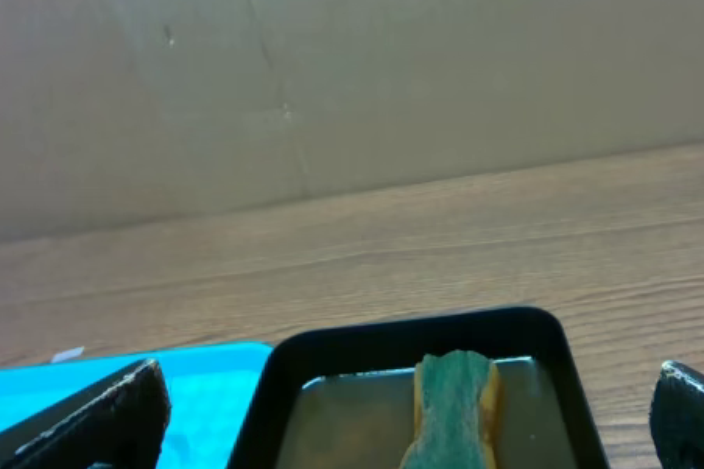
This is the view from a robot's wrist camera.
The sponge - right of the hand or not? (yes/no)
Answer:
Yes.
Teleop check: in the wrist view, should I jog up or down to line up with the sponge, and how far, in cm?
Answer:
Down 14.7 cm.
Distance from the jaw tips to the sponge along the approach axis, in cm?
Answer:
About 13.4 cm.
